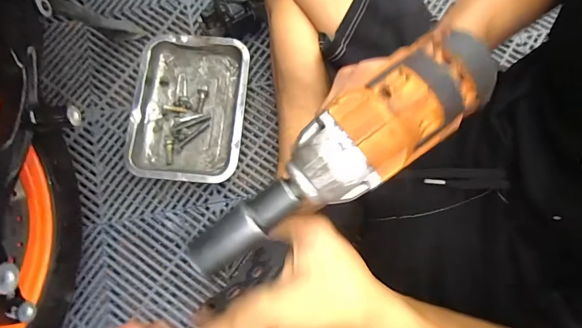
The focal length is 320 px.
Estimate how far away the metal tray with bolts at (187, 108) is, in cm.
56.2
